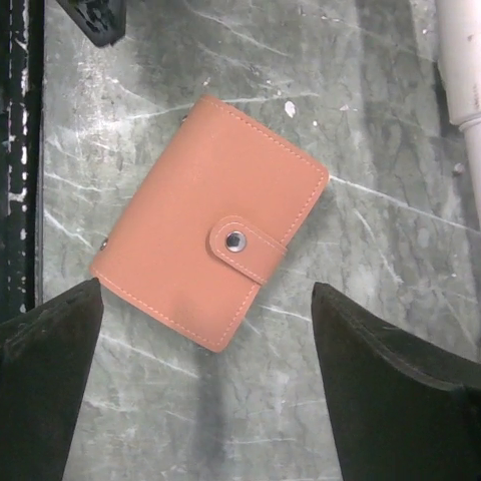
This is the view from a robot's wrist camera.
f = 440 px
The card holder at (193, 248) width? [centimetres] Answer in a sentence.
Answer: The physical width of the card holder at (193, 248) comes out to 7.6 centimeters.
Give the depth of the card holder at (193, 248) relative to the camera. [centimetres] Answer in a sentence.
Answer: From the viewpoint of this photo, the card holder at (193, 248) is 20.6 centimeters away.
